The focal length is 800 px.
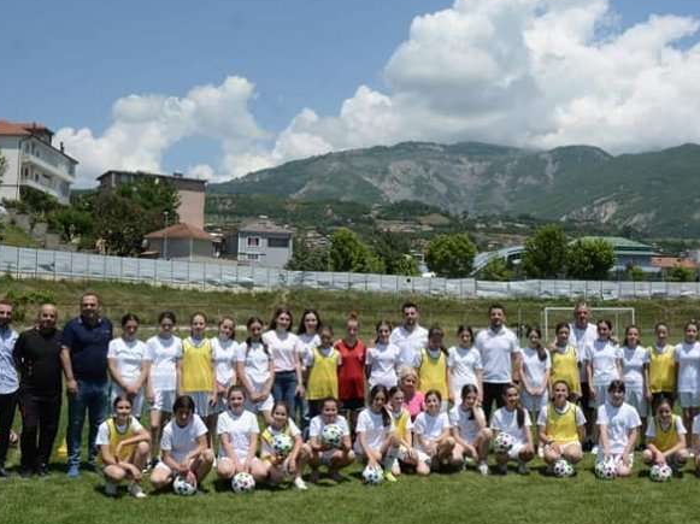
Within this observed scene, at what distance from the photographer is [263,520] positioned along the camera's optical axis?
25.9 feet

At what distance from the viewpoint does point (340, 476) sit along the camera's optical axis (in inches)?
389

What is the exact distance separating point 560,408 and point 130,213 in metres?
64.5

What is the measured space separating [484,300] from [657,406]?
148ft

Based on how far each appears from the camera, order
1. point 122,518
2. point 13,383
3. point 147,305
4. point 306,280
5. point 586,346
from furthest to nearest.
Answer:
1. point 306,280
2. point 147,305
3. point 586,346
4. point 13,383
5. point 122,518

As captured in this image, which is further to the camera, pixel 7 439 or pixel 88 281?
pixel 88 281

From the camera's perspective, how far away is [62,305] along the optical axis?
106 ft

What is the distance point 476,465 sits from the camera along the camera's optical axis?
10.4 meters

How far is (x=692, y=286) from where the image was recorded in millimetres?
63488

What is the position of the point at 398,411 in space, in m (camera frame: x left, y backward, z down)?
(-0.62, -10.21, 1.89)

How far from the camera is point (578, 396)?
11080 mm

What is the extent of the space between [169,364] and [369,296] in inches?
1711

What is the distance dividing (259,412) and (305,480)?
1.32m

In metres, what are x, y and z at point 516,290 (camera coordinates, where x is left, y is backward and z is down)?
(-12.67, -60.62, 2.21)

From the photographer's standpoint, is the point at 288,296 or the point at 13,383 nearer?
the point at 13,383

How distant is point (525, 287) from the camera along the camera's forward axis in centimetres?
6249

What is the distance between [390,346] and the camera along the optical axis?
11.3 m

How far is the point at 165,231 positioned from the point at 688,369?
71239 millimetres

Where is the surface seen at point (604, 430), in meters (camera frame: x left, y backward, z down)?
(-3.21, -9.99, 2.13)

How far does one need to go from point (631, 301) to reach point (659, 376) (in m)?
46.6

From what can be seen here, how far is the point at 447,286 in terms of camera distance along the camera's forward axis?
59.0 m

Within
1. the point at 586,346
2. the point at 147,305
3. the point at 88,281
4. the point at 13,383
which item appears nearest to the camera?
the point at 13,383

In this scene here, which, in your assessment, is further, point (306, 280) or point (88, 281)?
point (306, 280)
